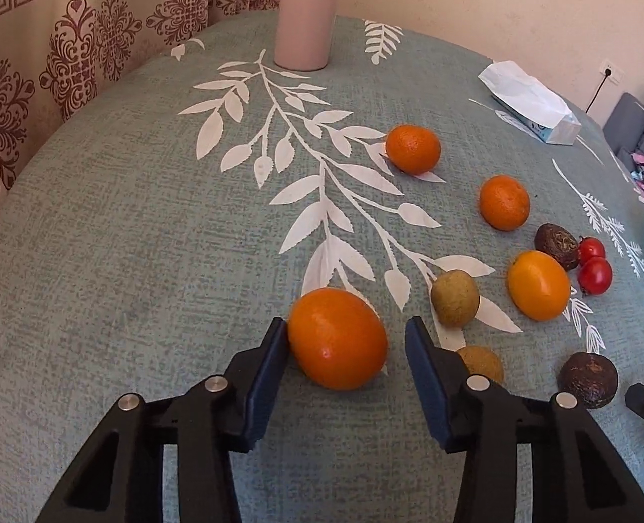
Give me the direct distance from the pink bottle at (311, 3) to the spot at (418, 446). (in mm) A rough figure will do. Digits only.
369
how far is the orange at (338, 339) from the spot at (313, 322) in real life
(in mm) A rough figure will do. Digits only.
11
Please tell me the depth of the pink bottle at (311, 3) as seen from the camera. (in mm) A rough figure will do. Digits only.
235
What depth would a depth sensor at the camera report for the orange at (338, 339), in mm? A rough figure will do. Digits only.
105
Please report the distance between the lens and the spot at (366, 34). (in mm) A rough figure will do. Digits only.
381
